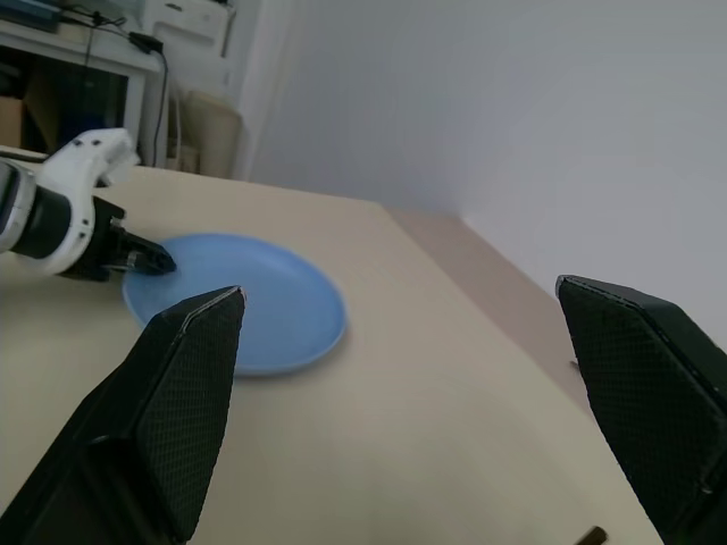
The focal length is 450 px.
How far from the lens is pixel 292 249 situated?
0.57 m

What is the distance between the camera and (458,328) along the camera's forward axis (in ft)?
1.76

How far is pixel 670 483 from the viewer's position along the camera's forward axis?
67 millimetres

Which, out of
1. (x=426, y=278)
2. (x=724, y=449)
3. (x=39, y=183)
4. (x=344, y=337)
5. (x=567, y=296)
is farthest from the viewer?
(x=426, y=278)

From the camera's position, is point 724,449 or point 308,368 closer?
point 724,449

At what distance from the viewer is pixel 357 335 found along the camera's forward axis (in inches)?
18.04

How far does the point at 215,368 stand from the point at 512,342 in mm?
529

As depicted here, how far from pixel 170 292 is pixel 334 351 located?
0.515ft

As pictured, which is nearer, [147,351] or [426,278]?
[147,351]

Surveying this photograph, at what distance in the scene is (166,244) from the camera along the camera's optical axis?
17.25 inches

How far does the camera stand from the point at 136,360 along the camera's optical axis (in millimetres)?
66

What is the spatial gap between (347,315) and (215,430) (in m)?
0.41

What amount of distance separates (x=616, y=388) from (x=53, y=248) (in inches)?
13.47

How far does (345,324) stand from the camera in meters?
0.47

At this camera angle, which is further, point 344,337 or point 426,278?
point 426,278

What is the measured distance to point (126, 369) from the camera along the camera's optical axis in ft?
0.21

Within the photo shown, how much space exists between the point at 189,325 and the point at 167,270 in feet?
1.19

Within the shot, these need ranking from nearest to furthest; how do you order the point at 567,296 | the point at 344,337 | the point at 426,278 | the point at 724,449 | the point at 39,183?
the point at 724,449
the point at 567,296
the point at 39,183
the point at 344,337
the point at 426,278

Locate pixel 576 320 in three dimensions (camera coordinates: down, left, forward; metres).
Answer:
(0.010, -0.046, 0.093)

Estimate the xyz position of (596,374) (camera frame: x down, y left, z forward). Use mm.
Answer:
(20, -46, 85)

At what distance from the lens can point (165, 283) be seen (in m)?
0.40

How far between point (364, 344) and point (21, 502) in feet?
1.32

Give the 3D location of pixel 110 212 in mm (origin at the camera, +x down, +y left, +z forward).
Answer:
(-46, 191, 345)
